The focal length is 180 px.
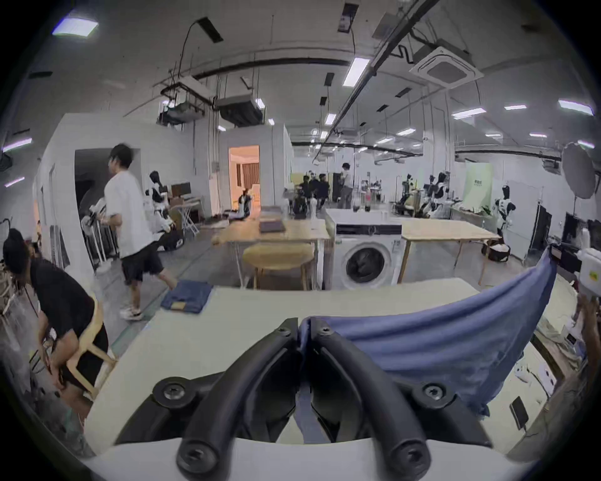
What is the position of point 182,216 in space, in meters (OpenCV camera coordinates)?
(-2.893, -0.597, 3.715)

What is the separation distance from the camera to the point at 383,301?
34.01 inches

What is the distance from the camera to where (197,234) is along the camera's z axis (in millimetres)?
3912

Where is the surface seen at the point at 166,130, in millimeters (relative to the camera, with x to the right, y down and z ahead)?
(-3799, -3155, 3472)

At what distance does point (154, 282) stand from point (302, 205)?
2.463 m

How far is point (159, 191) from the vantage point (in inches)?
100.72

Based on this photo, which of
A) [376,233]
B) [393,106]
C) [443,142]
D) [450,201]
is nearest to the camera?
[376,233]

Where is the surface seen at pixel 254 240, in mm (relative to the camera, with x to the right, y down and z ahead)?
(-357, 0, 1347)

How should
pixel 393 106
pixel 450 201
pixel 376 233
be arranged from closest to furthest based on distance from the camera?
1. pixel 376 233
2. pixel 450 201
3. pixel 393 106

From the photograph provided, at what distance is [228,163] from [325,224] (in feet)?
17.515

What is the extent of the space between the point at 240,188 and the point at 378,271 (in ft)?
20.027

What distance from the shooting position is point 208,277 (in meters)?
2.110

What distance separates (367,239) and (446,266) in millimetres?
2088

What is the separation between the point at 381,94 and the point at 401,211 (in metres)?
5.226

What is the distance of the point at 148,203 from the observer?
2452 millimetres

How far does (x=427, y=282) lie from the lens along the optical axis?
978mm

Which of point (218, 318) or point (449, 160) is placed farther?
point (449, 160)

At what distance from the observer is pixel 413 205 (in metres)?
5.671

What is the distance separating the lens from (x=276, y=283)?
1.992 meters

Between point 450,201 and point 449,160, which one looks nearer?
point 450,201

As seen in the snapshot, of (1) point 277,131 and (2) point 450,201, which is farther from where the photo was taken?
(1) point 277,131

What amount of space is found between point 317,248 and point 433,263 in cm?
221.4

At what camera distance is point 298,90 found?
18.872 ft
